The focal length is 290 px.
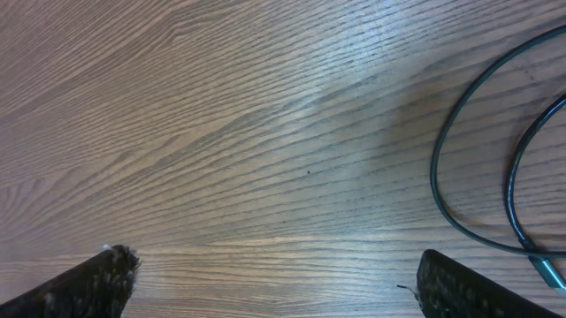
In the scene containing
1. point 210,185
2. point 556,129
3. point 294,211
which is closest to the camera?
point 556,129

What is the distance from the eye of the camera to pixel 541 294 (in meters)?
0.205

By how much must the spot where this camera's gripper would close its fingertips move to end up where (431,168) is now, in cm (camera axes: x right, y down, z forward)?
(10.8, -2.7, 11.0)

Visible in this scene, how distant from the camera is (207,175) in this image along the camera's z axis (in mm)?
282

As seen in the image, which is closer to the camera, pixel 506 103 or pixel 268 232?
pixel 506 103

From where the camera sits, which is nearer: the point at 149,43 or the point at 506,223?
the point at 506,223

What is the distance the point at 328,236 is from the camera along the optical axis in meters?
0.254

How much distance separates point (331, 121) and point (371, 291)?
15.6 centimetres

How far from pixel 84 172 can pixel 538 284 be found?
0.456 m

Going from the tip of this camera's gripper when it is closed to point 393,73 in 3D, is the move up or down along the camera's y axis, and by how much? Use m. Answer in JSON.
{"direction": "up", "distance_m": 0.093}

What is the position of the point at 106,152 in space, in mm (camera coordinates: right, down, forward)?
(-198, -6, 325)

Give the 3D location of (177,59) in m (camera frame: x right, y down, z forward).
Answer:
(-0.092, -0.088, 0.256)

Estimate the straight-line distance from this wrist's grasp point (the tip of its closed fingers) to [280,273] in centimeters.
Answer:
20.7

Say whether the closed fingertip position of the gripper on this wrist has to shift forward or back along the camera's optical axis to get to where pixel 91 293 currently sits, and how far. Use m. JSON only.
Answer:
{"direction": "back", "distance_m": 0.020}

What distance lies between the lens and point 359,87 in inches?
8.20

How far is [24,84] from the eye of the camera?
341mm

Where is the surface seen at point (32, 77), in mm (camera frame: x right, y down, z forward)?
(-291, -94, 333)

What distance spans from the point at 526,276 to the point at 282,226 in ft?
0.616

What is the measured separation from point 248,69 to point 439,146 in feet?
0.510

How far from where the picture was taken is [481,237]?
0.208 m

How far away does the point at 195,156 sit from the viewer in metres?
0.281

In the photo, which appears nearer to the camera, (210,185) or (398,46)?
(398,46)

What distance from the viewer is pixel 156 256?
34.6 cm

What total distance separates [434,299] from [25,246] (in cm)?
59.9

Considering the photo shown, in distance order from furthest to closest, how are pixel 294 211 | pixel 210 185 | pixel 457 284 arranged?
pixel 210 185, pixel 294 211, pixel 457 284

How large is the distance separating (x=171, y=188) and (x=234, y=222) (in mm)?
79

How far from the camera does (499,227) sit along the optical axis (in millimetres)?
202
